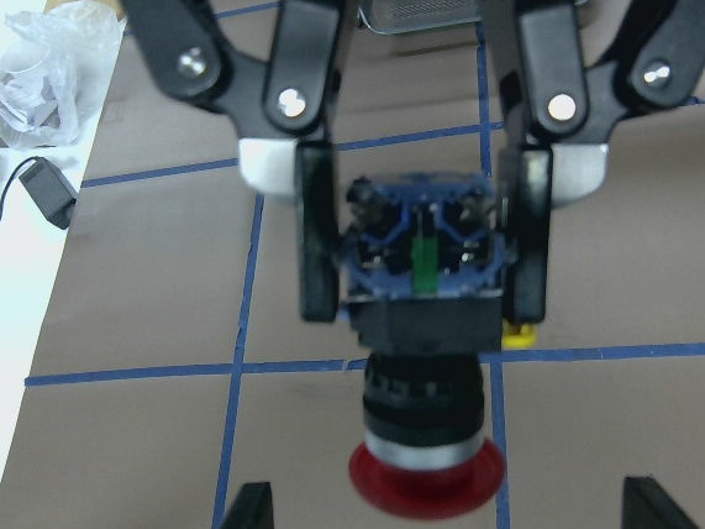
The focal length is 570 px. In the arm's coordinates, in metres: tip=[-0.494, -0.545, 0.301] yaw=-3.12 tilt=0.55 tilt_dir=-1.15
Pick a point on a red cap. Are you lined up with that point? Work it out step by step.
Red cap: pixel (453, 491)
Where the gripper would land: (476, 502)
Gap right in the image ≈ -0.008 m
Gap up in the image ≈ 0.003 m
Image right, in the arm's axes = (cos(yaw), sin(yaw)) = (cos(-3.12), sin(-3.12)) = (-1.000, -0.022)
Image up, in the arm's axes = (-sin(yaw), cos(yaw)) = (0.022, -1.000)
Move = gap right * image right + gap up * image up = -0.008 * (-1.000, -0.022) + 0.003 * (0.022, -1.000) = (0.008, -0.003) m
New position = tip + move = (-0.494, -0.545) + (0.008, -0.003) = (-0.486, -0.548) m
Length of the move = sqrt(0.008^2 + (-0.003)^2) = 0.009 m
Lined up (within 0.02 m)? 0.009 < 0.02, so yes
